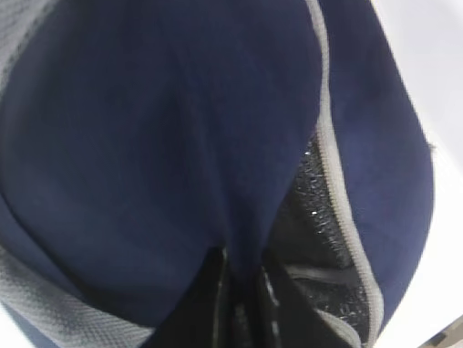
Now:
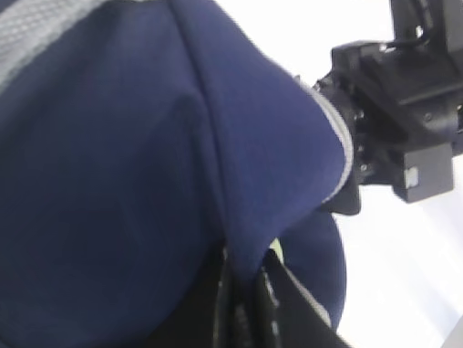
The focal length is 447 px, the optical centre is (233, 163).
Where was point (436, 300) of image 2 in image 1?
out of view
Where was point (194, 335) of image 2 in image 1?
on the gripper
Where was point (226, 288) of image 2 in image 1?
on the gripper
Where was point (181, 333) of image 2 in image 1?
on the gripper
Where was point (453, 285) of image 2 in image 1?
out of view
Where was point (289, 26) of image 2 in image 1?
out of view
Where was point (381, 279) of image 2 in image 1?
out of view
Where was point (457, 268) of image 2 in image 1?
out of view
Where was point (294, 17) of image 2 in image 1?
out of view
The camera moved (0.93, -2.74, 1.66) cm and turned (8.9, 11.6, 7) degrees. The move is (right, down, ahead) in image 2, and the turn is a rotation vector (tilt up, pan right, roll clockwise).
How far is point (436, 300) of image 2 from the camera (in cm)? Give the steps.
In image 1: out of view, so can't triangulate
Estimated depth ≈ 54.5 cm
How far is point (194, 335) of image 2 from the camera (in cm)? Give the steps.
In image 1: it moves with the camera, so can't triangulate
Estimated depth ≈ 7.7 cm
